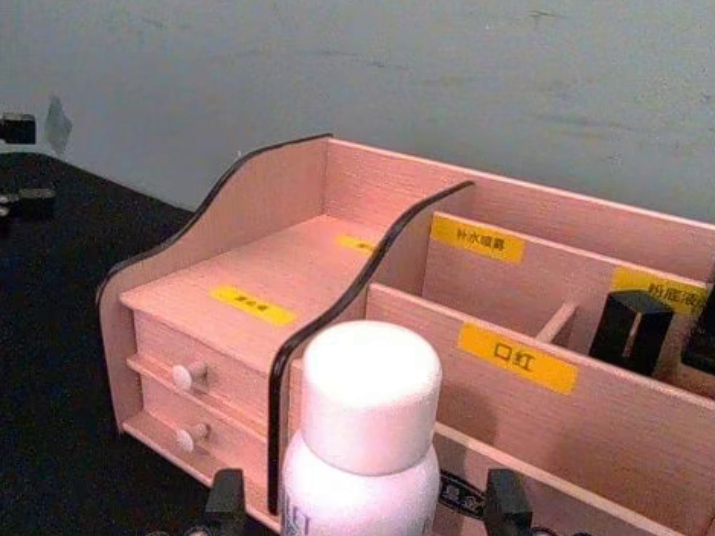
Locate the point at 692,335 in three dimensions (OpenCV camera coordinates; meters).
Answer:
(0.126, 0.026, 0.228)

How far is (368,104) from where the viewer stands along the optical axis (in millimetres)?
480

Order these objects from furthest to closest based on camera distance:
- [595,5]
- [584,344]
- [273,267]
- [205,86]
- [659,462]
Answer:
[205,86], [595,5], [273,267], [584,344], [659,462]

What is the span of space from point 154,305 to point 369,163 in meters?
0.171

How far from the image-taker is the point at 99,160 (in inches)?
28.92

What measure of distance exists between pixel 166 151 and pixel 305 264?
0.372 metres

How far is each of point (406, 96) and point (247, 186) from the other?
16.7cm

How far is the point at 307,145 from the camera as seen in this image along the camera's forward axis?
0.388m

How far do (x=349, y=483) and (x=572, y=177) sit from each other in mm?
315

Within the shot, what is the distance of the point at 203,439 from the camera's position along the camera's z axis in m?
0.300

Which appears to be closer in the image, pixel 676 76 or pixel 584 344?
pixel 584 344

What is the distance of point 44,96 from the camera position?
76.0 centimetres

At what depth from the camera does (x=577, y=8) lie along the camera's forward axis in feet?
1.222

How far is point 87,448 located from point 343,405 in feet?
0.750

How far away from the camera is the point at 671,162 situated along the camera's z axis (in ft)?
1.203

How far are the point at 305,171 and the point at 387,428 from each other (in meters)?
0.275

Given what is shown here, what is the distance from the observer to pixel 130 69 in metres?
0.643

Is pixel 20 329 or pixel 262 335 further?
pixel 20 329

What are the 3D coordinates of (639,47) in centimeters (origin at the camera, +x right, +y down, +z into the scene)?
(16.4, -12.8, 35.9)

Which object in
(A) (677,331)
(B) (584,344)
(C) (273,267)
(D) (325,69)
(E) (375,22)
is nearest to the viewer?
(A) (677,331)

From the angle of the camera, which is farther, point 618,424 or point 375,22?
point 375,22

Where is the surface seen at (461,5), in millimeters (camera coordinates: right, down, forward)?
(69, -177, 413)

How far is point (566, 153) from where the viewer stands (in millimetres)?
402
